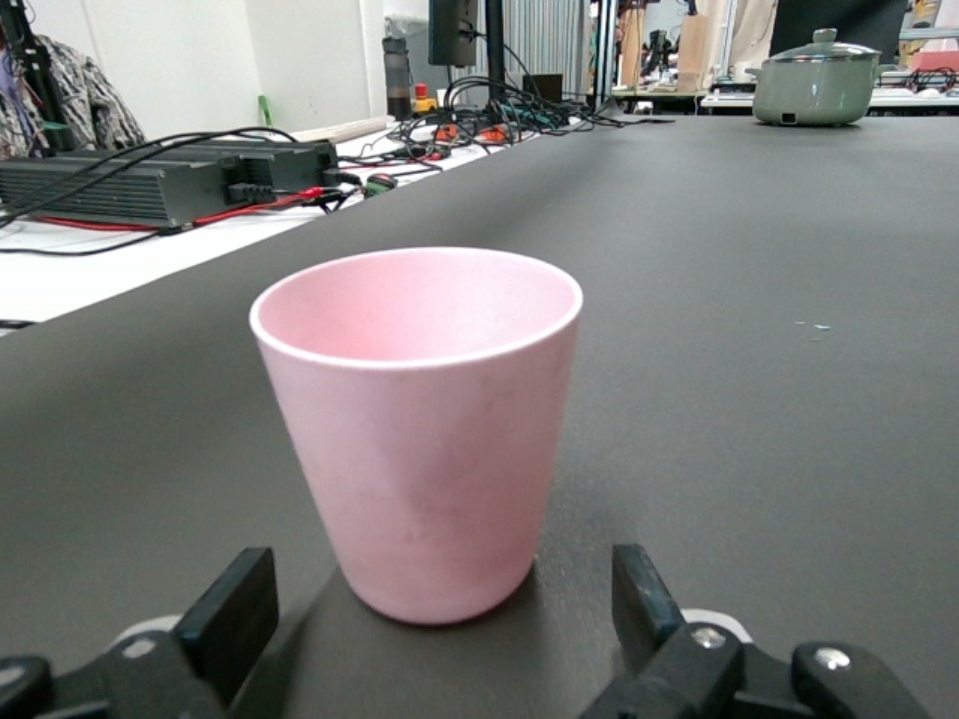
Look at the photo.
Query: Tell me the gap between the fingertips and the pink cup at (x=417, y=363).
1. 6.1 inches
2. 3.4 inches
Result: 2.
